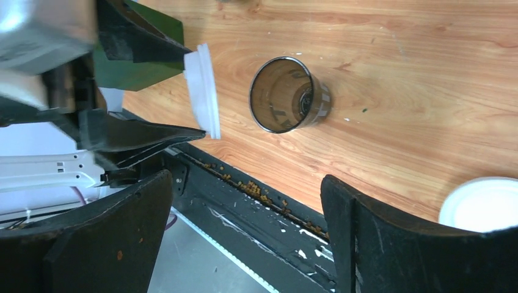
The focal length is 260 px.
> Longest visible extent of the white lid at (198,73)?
0.074 metres
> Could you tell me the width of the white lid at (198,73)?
0.023 metres
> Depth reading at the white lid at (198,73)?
0.213 metres
